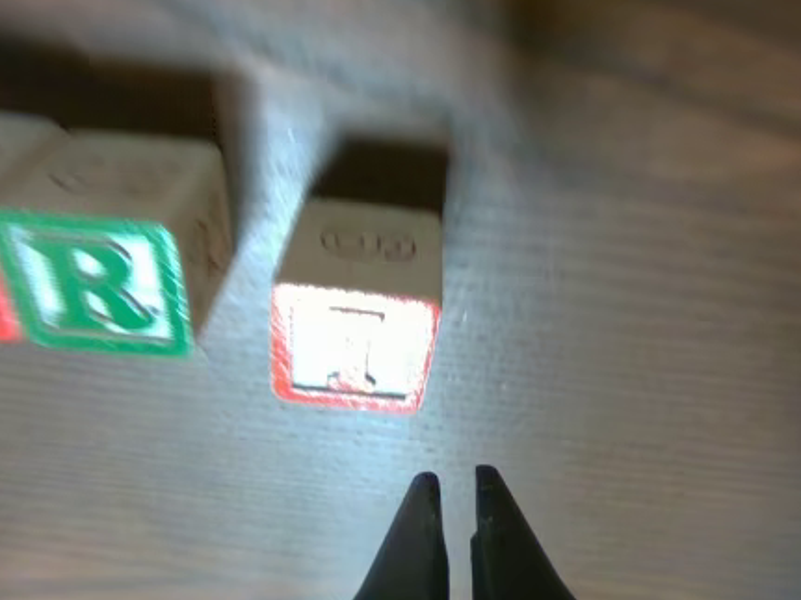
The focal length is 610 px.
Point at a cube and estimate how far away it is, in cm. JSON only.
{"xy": [357, 288], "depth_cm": 10.2}
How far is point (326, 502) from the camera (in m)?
0.19
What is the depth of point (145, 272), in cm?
10.1
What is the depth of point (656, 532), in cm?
20.6
